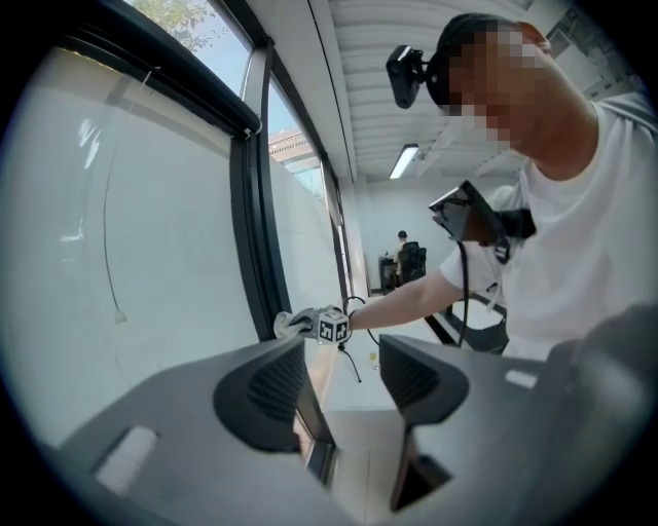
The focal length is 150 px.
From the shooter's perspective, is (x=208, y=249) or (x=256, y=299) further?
(x=256, y=299)

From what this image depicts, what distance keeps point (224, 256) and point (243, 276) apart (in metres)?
0.077

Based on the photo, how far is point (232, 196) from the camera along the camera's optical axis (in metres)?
0.366

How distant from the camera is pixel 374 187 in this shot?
2.734m

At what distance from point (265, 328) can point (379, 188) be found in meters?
3.000

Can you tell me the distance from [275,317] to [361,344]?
0.624m

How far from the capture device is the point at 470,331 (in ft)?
1.806

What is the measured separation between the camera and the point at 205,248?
290 millimetres

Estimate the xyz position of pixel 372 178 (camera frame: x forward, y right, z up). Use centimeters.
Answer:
(274.1, 78.5, 158.8)

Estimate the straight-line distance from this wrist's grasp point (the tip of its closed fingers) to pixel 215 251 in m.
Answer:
0.359

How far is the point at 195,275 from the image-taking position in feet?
0.861

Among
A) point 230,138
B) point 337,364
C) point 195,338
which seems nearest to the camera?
point 195,338

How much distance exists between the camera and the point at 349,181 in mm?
2351

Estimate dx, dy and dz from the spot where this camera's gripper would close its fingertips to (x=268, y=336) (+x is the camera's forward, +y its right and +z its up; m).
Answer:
(0.317, -0.201, -0.181)

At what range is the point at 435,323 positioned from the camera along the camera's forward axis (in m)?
0.849

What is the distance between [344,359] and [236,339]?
1.982ft

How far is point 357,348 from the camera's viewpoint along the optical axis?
806mm

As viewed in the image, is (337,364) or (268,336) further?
(337,364)

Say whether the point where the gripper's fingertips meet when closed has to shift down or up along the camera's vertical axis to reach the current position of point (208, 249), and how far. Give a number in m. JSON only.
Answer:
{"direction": "up", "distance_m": 0.079}

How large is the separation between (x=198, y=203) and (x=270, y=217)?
7.72 inches

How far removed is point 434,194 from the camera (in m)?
2.570

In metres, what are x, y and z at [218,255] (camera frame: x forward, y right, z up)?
(0.324, -0.273, 0.012)

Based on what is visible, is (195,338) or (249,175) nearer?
(195,338)

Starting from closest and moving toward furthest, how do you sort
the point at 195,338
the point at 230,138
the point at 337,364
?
the point at 195,338 → the point at 230,138 → the point at 337,364

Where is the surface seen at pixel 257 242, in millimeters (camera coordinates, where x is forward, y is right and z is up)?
(401, -205, 48)

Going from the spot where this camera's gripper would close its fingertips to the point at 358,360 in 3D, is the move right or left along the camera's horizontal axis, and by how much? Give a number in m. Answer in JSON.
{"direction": "right", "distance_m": 0.130}

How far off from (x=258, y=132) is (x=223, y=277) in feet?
1.457
